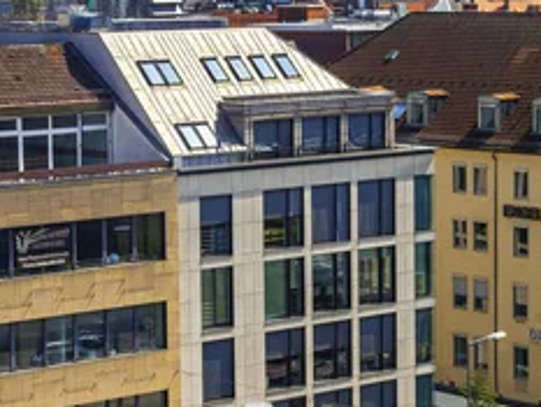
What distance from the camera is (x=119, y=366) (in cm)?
7002

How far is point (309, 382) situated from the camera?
75.1 meters

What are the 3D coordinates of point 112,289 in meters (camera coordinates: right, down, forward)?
(-5.12, 2.79, 69.64)

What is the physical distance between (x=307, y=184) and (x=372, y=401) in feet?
28.1

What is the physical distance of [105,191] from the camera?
69.3 metres

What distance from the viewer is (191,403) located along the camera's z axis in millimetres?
72040

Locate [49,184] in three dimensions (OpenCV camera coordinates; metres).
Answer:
(-6.97, -0.59, 67.69)

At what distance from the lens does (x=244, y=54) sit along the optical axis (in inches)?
3140

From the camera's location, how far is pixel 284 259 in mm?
74201

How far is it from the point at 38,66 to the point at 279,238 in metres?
10.4

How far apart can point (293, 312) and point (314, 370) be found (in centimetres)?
230

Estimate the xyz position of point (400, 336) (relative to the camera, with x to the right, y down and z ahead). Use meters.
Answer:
(4.73, 4.81, 78.06)

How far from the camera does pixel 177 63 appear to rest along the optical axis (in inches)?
3036

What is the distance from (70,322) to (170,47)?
13.2 metres

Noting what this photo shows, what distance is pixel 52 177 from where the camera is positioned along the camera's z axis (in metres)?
68.3

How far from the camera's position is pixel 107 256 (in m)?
69.8

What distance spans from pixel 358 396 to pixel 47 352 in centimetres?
1347

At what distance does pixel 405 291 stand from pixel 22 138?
15.4m
